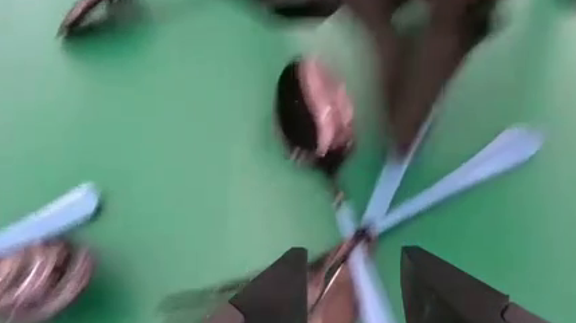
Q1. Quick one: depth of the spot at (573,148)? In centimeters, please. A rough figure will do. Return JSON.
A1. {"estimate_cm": 22}

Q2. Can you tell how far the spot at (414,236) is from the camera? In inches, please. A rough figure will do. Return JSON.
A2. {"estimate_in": 8}

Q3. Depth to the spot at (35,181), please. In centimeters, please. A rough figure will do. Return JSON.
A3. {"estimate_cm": 24}

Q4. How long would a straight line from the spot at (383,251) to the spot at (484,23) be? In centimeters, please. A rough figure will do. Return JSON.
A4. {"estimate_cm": 11}

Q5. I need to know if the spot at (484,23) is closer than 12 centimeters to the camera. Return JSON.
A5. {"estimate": false}

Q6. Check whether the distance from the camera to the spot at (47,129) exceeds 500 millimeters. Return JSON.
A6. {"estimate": false}

